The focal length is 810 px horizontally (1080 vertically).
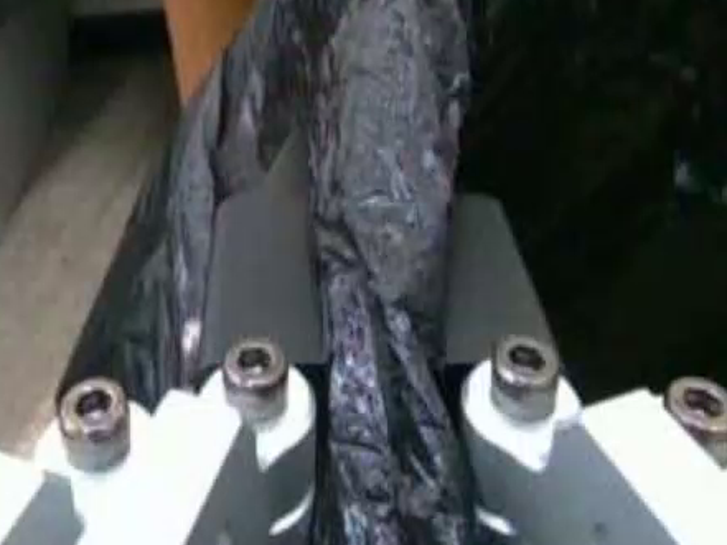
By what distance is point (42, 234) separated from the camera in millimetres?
756

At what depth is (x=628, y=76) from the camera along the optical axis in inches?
8.00

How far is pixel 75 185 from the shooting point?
81.6cm

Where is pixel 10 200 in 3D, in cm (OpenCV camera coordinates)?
(-35.3, -5.3, 77.2)

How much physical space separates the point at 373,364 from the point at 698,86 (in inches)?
5.75

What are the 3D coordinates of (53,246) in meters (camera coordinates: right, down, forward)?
(-0.294, -0.018, 0.740)

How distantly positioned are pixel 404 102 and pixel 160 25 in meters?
1.010

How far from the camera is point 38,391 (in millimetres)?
600

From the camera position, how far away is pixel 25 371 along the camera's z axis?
2.028ft

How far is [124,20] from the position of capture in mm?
1062

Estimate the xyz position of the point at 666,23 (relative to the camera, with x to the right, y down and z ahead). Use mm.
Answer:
(71, -45, 198)

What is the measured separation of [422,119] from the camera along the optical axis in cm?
11.3

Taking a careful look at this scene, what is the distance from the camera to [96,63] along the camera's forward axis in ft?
3.377

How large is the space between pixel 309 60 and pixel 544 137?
86mm

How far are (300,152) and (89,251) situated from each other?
0.642m

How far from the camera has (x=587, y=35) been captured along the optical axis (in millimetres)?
190
